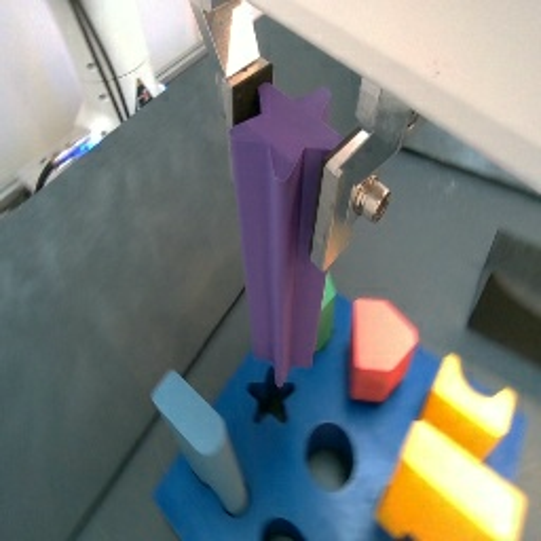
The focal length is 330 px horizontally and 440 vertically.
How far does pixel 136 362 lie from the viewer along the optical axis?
353 mm

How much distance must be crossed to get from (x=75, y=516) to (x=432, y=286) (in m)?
0.437

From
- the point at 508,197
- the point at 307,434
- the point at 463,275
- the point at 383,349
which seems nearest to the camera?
the point at 383,349

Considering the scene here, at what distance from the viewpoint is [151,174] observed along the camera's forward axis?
0.383 meters

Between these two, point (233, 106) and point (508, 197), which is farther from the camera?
point (508, 197)

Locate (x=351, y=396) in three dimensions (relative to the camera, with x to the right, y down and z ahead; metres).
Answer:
(0.078, 0.082, 0.292)

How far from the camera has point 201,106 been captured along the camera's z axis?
429 mm

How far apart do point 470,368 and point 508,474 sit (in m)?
0.113

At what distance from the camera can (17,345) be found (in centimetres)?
29.4

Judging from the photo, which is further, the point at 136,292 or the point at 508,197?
the point at 508,197

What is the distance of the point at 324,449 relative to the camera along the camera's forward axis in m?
0.321

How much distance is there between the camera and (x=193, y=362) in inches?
15.53

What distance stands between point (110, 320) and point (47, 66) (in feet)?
2.062

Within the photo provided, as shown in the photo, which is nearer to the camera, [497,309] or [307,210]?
[307,210]

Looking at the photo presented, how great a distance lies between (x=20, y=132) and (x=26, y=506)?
26.12 inches

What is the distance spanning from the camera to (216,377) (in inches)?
15.06

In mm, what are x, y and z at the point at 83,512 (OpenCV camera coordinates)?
(-172, 172, 313)

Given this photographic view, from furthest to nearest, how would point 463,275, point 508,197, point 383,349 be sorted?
point 508,197, point 463,275, point 383,349

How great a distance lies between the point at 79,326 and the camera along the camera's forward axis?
324 mm

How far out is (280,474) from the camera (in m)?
0.275

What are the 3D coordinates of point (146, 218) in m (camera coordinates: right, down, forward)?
(-0.133, -0.046, 0.374)

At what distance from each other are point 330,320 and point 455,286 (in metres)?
0.206

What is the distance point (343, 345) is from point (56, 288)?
284 millimetres
